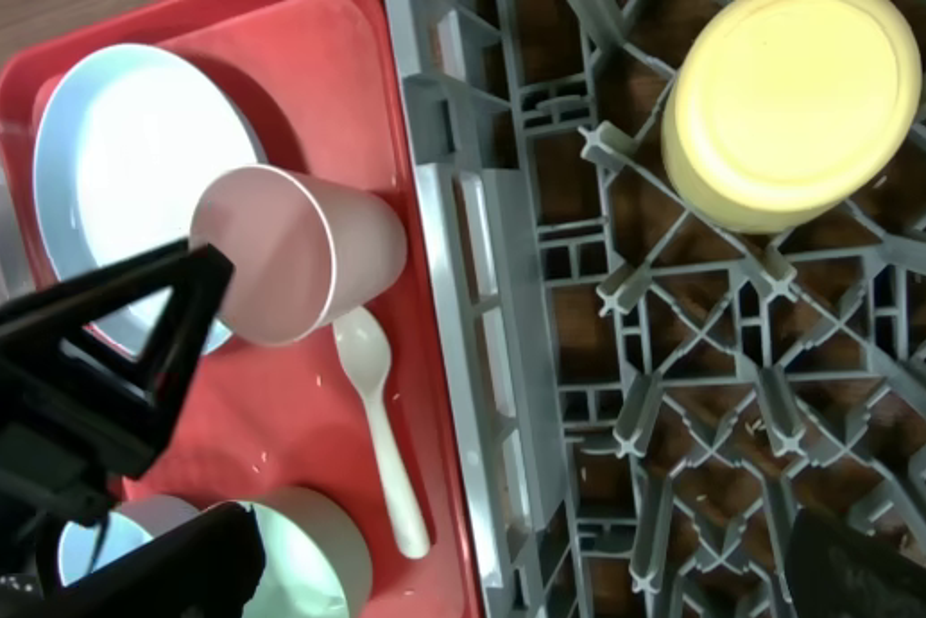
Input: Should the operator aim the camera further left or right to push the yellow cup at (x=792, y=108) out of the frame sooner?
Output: left
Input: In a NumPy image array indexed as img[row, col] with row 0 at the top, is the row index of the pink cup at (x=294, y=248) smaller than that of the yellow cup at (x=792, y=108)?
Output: no
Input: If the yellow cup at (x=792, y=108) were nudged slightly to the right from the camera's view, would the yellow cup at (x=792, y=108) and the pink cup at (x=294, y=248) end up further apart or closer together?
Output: further apart
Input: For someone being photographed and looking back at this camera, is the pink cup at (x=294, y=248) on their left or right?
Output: right
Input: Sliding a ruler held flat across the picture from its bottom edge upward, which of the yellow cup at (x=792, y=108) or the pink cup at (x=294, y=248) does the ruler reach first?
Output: the pink cup
